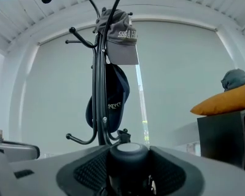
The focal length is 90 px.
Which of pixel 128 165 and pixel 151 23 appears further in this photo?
pixel 151 23

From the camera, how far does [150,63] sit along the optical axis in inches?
39.21

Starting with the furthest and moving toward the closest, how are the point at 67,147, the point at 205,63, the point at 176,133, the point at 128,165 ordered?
the point at 205,63
the point at 67,147
the point at 176,133
the point at 128,165

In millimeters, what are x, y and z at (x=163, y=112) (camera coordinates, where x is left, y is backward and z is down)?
(-403, -851, 139)

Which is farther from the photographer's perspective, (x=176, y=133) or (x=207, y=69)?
(x=207, y=69)

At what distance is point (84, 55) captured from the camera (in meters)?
1.11

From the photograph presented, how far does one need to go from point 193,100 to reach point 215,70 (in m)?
0.66

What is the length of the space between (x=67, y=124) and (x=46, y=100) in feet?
1.48

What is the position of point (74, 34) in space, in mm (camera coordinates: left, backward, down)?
(157, -254, -202)

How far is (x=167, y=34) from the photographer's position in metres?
1.10

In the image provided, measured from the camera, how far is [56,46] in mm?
1241

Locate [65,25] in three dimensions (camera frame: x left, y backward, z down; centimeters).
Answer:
(94.4, -117.9, -116.3)

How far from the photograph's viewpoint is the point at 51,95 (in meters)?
1.02

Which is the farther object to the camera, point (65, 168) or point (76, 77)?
point (76, 77)

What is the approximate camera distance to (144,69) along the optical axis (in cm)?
98.3

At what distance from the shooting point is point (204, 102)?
1.667 feet

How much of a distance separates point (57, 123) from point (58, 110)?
0.15 metres

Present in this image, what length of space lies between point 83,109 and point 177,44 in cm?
141.8

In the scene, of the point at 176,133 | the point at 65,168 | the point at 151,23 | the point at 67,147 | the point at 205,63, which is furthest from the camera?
the point at 151,23

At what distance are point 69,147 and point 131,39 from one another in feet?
3.60

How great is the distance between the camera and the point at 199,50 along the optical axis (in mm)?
995

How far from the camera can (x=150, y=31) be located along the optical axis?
1.13 meters

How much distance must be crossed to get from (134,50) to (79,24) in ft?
4.95
